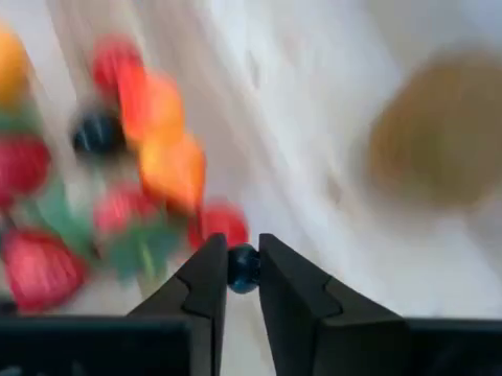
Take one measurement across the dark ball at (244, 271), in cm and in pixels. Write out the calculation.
Actual size ≈ 1.4 cm
Opposite edges: (244, 244), (244, 292)
Apparent size = 292 − 244 = 48 px
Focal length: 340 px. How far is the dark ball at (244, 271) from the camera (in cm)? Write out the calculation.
Depth = focal length × actual size ÷ apparent size = 340 × 1.4 ÷ 48 = 9.9 cm
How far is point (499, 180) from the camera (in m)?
0.130
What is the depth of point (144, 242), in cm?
13.1
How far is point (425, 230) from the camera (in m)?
0.164
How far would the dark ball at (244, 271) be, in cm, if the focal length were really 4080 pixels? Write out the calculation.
Depth = focal length × actual size ÷ apparent size = 4080 × 1.4 ÷ 48 = 119.0 cm
